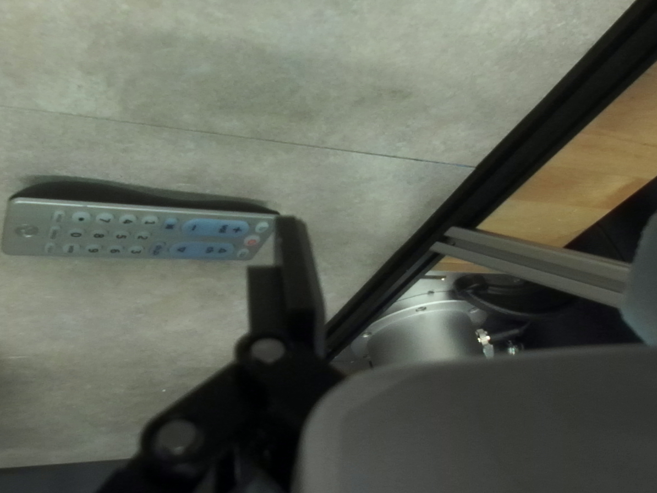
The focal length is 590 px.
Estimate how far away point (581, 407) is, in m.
0.078
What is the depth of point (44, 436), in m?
0.664
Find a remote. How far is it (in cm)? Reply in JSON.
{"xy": [72, 218], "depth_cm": 30.3}
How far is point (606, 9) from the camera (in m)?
0.280
